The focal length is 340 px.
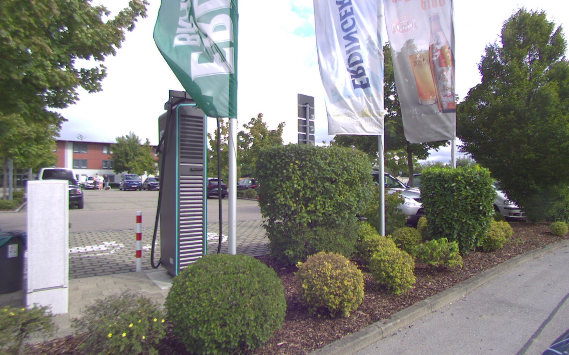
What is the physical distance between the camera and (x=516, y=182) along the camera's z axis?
980 cm

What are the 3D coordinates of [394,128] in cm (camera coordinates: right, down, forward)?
(375, -163, 1172)

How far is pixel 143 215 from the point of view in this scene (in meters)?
5.05

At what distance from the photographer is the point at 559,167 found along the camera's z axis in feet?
28.7

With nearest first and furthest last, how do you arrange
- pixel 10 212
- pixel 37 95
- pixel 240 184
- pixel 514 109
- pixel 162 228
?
pixel 240 184 < pixel 162 228 < pixel 37 95 < pixel 514 109 < pixel 10 212

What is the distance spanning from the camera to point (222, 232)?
889 cm

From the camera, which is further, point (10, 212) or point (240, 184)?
point (10, 212)

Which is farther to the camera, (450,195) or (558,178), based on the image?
(558,178)

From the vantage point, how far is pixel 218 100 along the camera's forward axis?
148 inches

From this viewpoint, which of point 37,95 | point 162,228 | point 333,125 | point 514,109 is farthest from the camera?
point 514,109

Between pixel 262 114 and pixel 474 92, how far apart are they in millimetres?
15092

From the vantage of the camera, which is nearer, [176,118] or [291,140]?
[176,118]

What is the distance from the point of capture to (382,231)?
6.88m

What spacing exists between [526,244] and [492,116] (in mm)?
3810

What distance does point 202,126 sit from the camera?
441 centimetres

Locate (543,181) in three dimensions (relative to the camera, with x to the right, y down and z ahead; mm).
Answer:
(6869, 119, 9115)

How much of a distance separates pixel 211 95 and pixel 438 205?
4279 mm

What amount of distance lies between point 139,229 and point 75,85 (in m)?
3.95

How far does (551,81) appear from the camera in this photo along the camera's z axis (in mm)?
8508

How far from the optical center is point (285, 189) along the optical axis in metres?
4.48

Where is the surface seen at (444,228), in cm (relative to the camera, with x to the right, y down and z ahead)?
(278, 85, 595)

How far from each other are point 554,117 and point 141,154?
49.1 m

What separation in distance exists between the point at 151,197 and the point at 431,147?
61.6 ft
